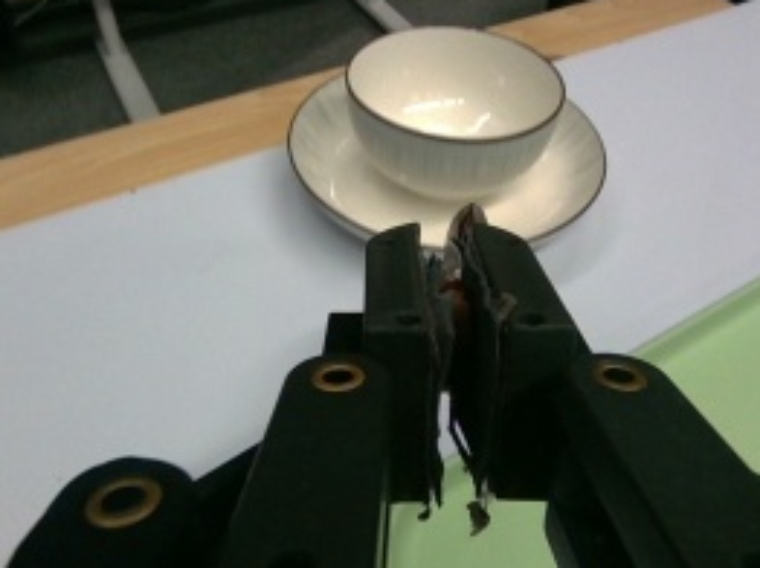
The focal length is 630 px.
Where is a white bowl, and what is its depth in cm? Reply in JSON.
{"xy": [456, 94], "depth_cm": 37.5}
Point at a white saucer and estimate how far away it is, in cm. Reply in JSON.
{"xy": [546, 198], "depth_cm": 35.8}
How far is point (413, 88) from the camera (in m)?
0.371
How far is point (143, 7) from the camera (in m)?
1.882
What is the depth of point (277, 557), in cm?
5.0
